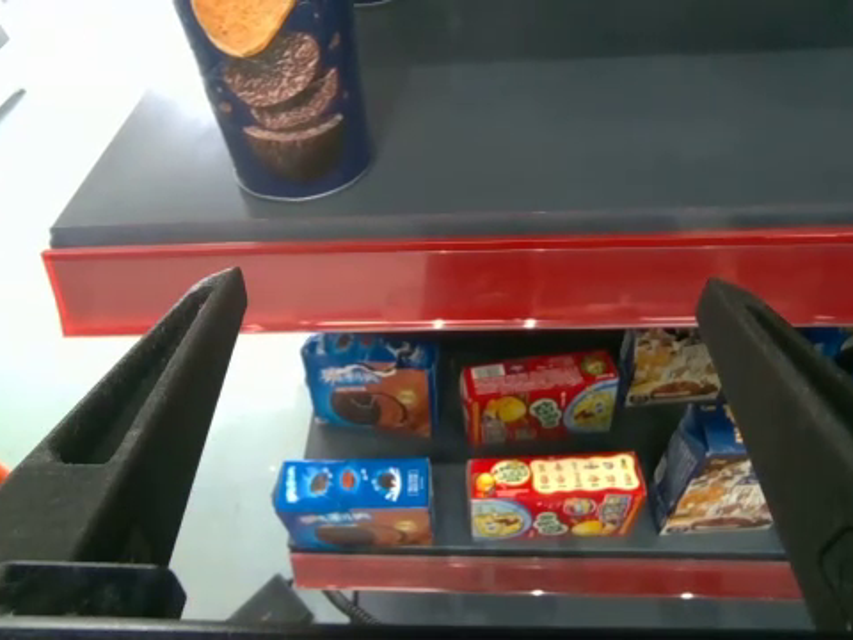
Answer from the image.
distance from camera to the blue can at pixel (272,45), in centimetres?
Approximately 20.2 cm.
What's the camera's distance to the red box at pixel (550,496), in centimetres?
I'd estimate 46.8 cm.
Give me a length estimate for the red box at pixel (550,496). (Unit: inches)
Approximately 5.5 in.
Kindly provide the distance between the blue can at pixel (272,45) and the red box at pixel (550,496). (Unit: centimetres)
Around 38.7 cm, point to point.
